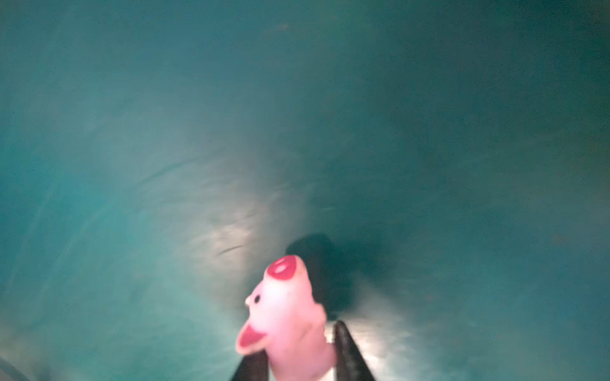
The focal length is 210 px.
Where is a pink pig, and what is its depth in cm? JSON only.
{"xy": [282, 328], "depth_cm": 7.3}
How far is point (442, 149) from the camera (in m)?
0.089
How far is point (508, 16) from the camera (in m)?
0.080
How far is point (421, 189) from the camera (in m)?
0.092
